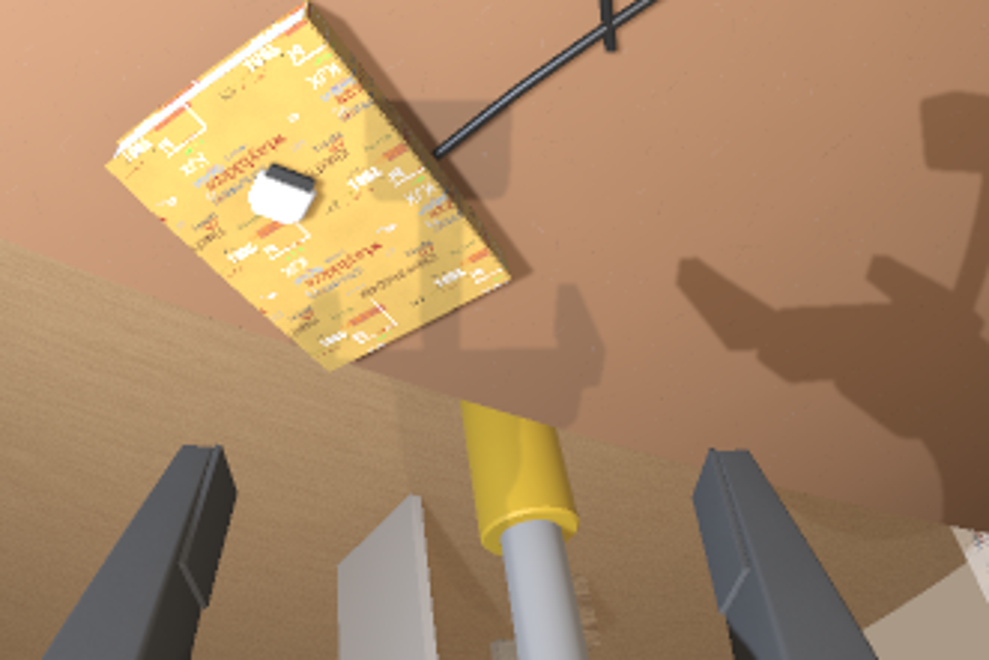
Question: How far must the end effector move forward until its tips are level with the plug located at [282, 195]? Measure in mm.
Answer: 217 mm

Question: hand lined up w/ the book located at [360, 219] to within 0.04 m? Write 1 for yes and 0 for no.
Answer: 0

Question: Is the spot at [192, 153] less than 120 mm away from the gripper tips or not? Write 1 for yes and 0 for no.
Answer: 0

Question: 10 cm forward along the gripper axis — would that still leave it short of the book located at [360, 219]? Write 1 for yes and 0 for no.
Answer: 1

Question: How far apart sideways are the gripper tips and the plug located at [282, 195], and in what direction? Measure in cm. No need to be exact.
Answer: left 9 cm

